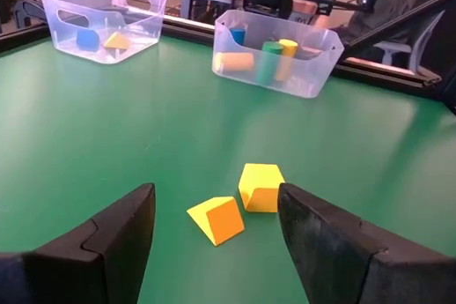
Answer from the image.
tcp to the cube at 260,185 along the approach axis, how far
Reply in plain English.
Answer: Approximately 0.112 meters.
By how much should the gripper move forward to bring its tips level with the wedge at 216,218? Reply in plain English.
Answer: Around 0.090 meters forward.
Using the camera on my hand, how far up or down is the wedge at 216,218 from where I point? Reply in plain English.
Answer: Shift 0.069 meters down to line up.
Should the end effector go left or right so it's aligned with the cube at 260,185? Reply in plain English.
Answer: The cube at 260,185? right.
